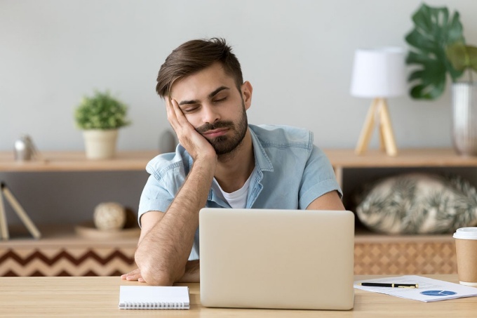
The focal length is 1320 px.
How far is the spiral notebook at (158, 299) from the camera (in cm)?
304.4
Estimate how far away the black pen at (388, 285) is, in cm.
319.4
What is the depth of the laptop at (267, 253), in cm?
296.5
